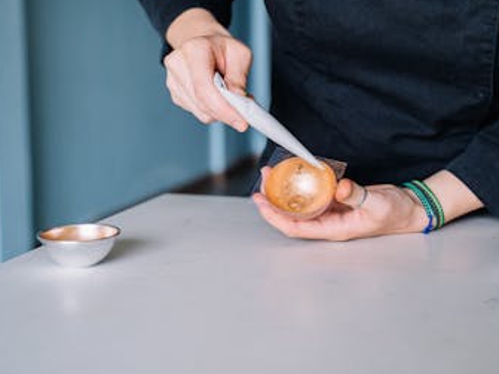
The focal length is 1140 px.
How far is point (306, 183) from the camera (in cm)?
115.5
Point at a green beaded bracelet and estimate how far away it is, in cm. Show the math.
Location: (425, 204)
Opposite edges: (413, 180), (437, 227)
Size in pixels = sqrt((437 - 413)^2 + (227 - 180)^2) = 53 px
Actual size ≈ 5.6 cm
Depth = focal length * actual size / size in pixels = 1140 * 5.6 / 53 = 120.5 cm
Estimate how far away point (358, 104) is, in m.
1.361
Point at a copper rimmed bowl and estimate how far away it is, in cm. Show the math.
Location: (79, 244)
Opposite edges: (43, 245), (115, 239)
Size in pixels = sqrt((115 - 43)^2 + (245 - 239)^2) = 72 px
Actual size ≈ 6.6 cm
Depth = focal length * actual size / size in pixels = 1140 * 6.6 / 72 = 104.5 cm
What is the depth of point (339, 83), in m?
1.376
